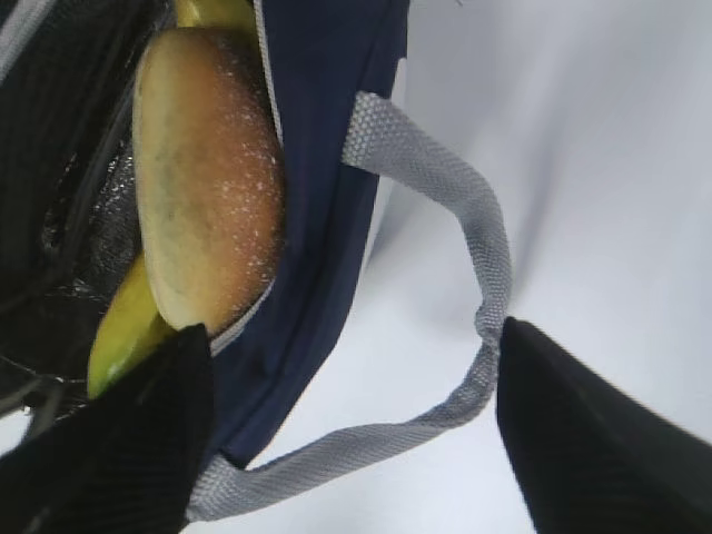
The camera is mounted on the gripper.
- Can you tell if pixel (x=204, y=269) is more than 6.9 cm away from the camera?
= yes
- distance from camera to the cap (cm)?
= cap not visible
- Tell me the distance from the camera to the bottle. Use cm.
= not in frame
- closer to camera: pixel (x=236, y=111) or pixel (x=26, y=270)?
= pixel (x=236, y=111)
